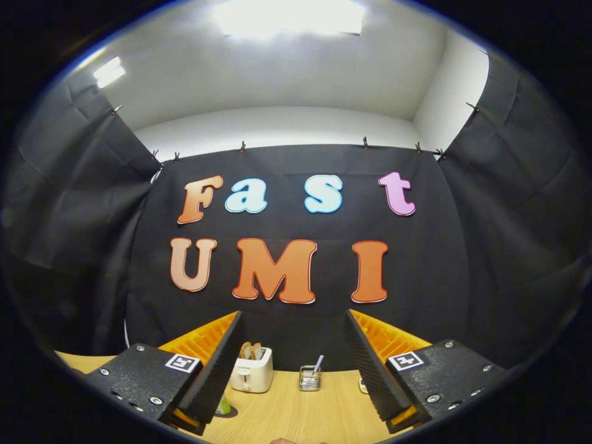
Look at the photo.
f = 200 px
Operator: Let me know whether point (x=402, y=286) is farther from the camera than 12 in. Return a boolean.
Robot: True
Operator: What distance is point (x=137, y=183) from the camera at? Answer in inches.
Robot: 44.3
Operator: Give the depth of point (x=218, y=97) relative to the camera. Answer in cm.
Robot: 184.1
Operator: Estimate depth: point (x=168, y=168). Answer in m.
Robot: 1.304
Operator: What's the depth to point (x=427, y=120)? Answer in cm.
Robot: 164.8
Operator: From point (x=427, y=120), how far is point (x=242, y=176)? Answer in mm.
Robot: 2147
